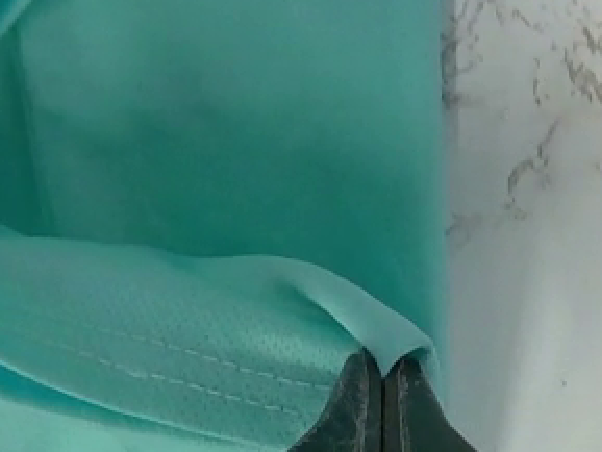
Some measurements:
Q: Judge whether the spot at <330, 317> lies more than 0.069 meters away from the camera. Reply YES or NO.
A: YES
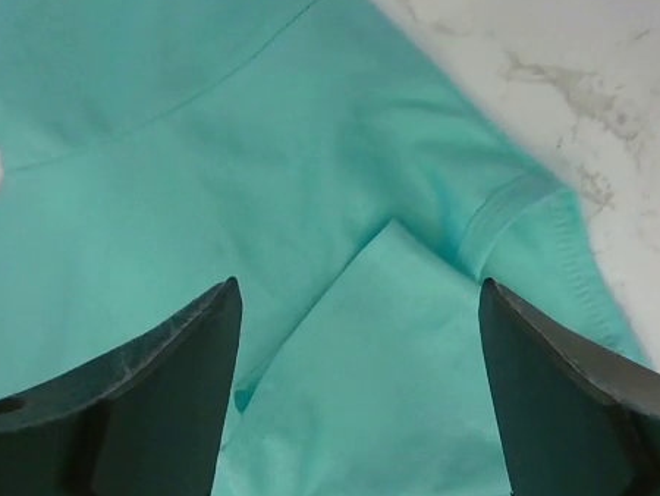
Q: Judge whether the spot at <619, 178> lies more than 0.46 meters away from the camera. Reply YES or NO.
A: NO
